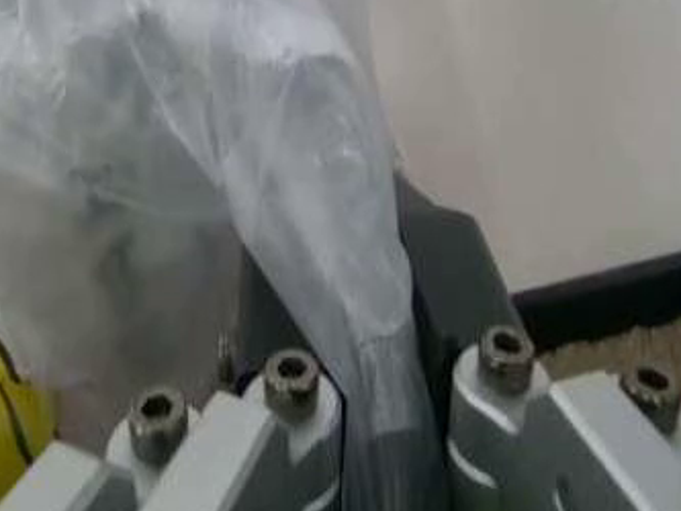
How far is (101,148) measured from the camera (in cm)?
12.1

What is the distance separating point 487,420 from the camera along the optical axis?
8.7cm

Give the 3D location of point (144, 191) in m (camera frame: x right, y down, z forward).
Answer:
(-0.038, -0.009, 0.125)

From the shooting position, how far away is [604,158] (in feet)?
1.583

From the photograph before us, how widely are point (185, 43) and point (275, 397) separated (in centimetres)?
4.5

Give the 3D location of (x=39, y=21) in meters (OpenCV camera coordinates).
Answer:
(-0.056, -0.033, 0.116)

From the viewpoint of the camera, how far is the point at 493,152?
47.6 cm

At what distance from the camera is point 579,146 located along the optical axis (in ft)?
1.564

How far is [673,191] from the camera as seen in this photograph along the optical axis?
1.638 ft

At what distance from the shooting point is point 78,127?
12.0 cm

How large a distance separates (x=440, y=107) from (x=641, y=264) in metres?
0.191

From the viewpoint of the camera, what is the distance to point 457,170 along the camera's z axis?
0.483 meters

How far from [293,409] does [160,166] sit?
0.169 feet

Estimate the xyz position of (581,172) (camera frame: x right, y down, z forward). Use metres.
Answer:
(0.169, -0.045, 0.488)

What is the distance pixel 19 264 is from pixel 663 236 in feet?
1.598

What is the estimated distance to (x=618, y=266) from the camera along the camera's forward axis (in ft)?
1.738
